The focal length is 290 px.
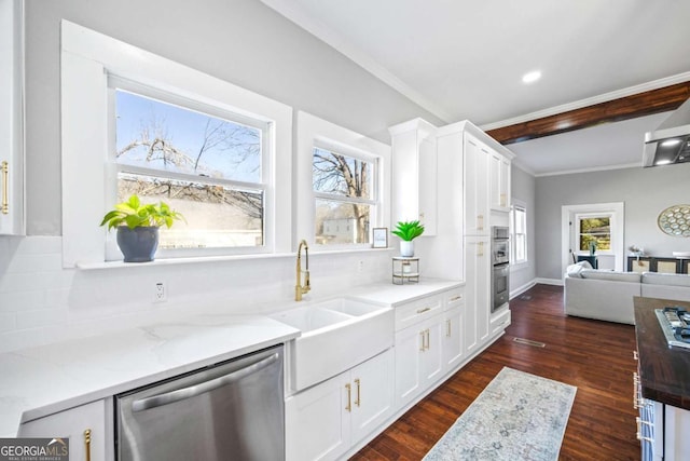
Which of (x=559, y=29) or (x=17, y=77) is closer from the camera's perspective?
(x=17, y=77)

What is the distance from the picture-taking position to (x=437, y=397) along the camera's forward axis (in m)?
2.40

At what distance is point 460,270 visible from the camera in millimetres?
2957

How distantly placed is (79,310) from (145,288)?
26cm

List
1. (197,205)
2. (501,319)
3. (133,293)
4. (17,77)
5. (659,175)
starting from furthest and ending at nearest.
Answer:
(659,175) → (501,319) → (197,205) → (133,293) → (17,77)

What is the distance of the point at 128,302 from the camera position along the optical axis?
1.45 metres

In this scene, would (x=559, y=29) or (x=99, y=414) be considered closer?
(x=99, y=414)

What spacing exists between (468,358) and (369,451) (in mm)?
1700

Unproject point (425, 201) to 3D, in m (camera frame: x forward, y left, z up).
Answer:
(3.05, -0.84, 0.30)

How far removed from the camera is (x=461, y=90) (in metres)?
3.36

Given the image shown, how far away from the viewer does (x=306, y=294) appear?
2.22m

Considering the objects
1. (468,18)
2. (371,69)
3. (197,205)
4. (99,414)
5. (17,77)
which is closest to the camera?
(99,414)

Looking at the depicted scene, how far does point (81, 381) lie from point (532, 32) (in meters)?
3.50

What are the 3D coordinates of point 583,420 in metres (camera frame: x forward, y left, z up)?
(2.12, -1.73, -1.37)

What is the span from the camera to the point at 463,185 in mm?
2945

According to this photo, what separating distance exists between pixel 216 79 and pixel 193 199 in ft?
2.38

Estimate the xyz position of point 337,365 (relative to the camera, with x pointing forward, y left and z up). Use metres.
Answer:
(1.59, 0.04, -0.73)

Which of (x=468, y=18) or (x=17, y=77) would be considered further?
(x=468, y=18)

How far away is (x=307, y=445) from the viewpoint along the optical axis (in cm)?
148

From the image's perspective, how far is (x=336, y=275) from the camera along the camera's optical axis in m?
2.44

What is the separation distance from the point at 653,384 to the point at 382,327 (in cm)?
122

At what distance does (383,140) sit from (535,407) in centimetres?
261

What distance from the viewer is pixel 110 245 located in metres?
1.47
